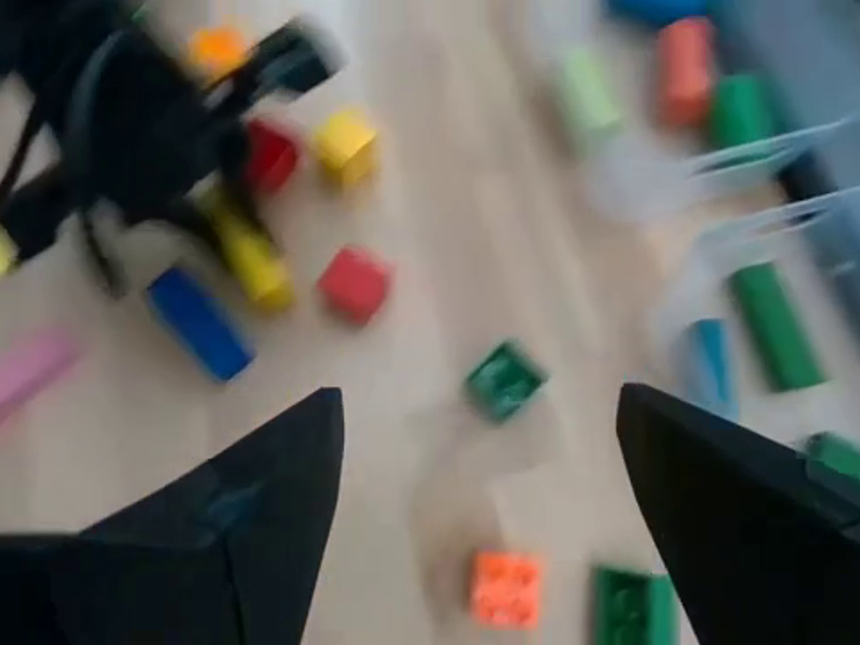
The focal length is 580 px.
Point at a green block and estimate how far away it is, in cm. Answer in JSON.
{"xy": [504, 380], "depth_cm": 31.5}
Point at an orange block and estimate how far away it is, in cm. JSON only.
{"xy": [504, 586], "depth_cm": 28.1}
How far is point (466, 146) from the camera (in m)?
0.381
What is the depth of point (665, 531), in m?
0.089
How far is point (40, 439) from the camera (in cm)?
31.7
